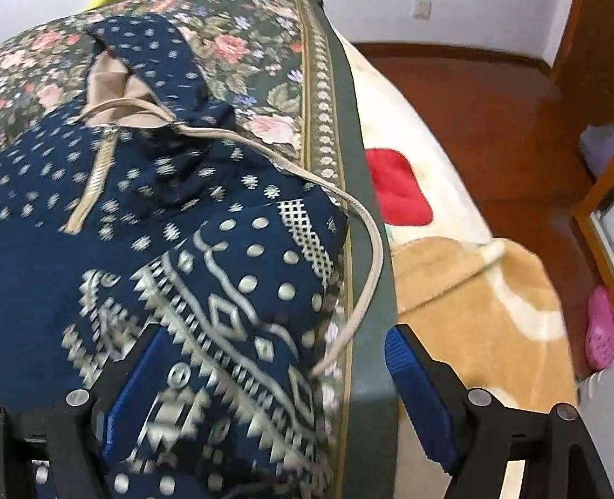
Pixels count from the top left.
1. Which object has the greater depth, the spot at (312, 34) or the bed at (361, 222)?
spot at (312, 34)
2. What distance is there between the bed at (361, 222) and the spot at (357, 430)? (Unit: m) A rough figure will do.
0.14
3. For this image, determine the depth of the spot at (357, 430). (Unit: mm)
154
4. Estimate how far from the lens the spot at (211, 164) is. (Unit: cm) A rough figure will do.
23
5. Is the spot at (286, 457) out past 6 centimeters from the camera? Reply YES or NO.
YES
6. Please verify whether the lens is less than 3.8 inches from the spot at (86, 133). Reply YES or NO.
NO
